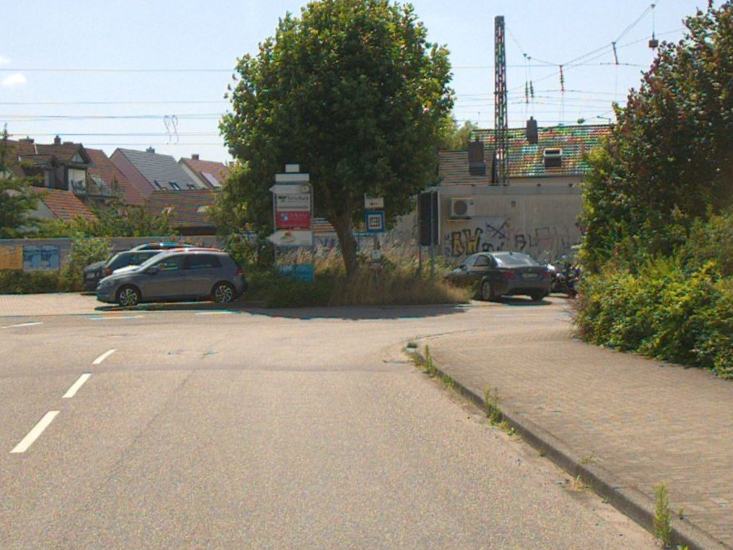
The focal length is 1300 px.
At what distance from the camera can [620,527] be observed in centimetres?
756

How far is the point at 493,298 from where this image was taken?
38.9 meters

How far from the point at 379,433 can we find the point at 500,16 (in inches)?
2169

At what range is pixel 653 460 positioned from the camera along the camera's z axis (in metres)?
9.12

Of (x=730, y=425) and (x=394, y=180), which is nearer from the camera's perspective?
(x=730, y=425)

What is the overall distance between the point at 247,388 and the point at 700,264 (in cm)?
628

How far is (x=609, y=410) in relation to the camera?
11889 millimetres

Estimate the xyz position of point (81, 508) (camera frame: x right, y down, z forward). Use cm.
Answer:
(-175, 137, 793)

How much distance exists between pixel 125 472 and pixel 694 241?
10839mm

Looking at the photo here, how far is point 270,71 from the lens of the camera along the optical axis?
128 ft

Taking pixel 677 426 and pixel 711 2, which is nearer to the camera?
pixel 677 426

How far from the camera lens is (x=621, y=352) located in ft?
57.8

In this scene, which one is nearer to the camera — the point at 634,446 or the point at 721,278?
the point at 634,446

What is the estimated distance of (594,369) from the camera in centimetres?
1586

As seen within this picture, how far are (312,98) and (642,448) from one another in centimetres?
2849

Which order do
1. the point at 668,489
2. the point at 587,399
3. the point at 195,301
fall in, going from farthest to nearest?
the point at 195,301
the point at 587,399
the point at 668,489

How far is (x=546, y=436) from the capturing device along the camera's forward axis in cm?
1062

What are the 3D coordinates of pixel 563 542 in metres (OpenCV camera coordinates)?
(1.05, 1.37, 7.11)

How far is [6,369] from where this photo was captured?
750 inches

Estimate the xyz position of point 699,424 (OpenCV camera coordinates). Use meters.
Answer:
(2.70, 1.16, 10.79)

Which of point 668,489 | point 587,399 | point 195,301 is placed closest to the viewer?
point 668,489

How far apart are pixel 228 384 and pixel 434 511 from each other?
7965mm

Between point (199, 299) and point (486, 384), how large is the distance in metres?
24.6
